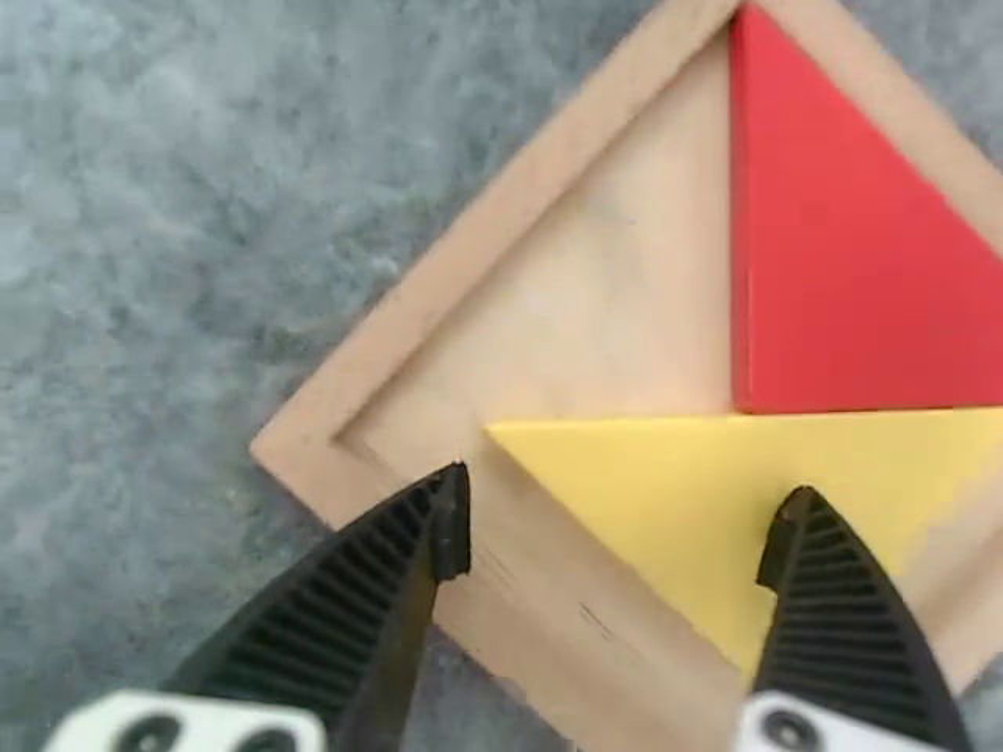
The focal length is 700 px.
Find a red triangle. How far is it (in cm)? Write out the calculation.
Position in the image: (847, 267)
Edges: (732, 209), (953, 209)
Size in the image = 953 − 732 = 221 px
Actual size ≈ 3.9 cm
Distance from the camera = focal length × actual size / size in the image = 700 × 3.9 / 221 = 12.4 cm
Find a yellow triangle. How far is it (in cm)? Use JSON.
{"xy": [690, 502], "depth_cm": 12.8}
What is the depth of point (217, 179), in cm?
12.7
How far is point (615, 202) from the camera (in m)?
0.129
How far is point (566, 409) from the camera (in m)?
0.129
